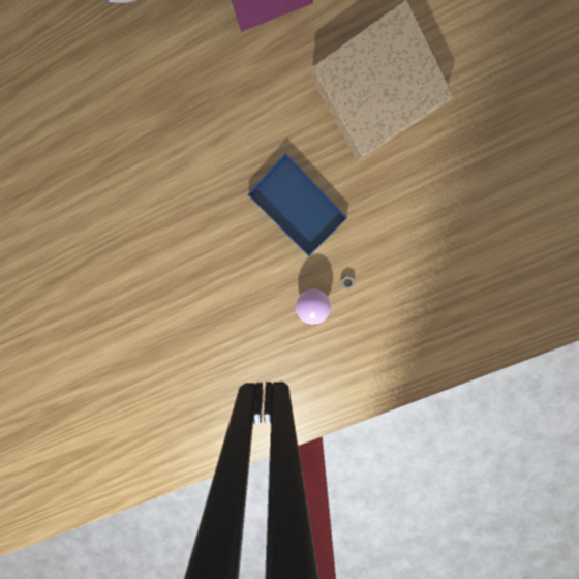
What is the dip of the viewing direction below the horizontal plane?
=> 78 degrees
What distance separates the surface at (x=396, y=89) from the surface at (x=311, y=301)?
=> 20 centimeters
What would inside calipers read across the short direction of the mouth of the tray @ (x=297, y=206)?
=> 5 centimeters
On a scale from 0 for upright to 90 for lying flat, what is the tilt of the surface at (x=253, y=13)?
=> 20 degrees
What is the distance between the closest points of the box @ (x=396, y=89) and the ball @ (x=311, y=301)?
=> 13 centimeters
